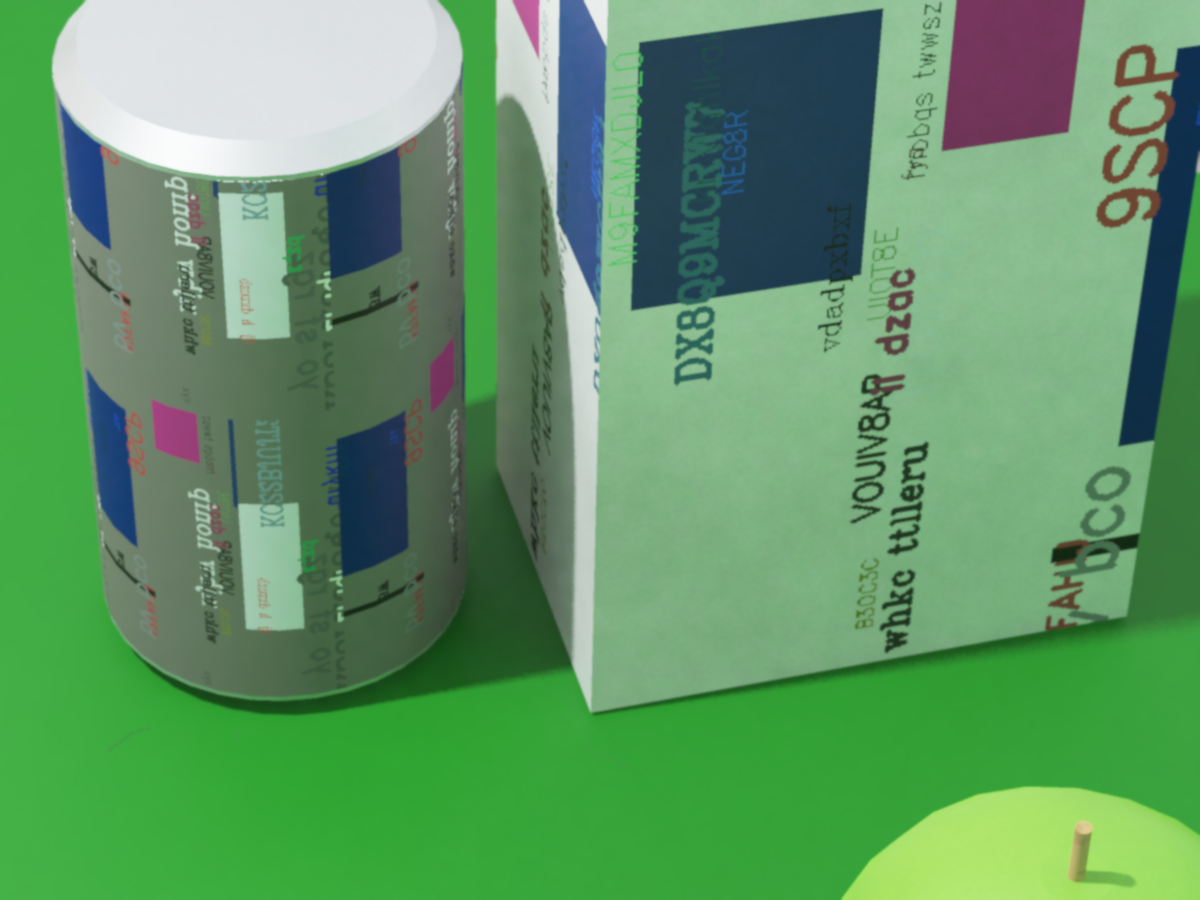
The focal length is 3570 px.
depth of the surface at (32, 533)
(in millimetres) 666
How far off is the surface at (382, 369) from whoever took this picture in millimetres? 588
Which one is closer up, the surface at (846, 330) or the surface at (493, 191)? surface at (846, 330)
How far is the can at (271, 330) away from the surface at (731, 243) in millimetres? 75
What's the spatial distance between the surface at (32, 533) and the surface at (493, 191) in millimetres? 137
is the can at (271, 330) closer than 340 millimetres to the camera no
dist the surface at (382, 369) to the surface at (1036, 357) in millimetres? 111
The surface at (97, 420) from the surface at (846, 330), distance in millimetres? 128
